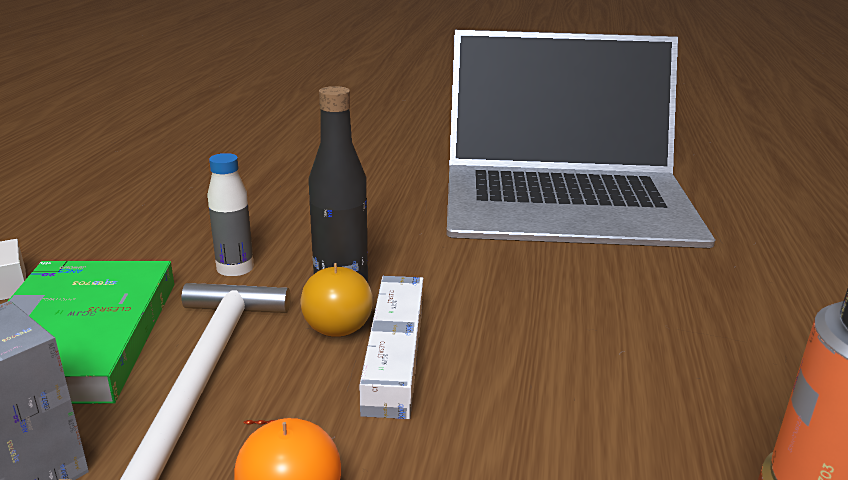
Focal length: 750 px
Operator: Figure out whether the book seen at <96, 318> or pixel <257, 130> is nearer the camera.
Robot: book seen at <96, 318>
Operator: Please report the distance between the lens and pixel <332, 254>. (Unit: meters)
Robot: 0.787
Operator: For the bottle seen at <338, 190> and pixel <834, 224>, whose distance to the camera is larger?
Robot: pixel <834, 224>
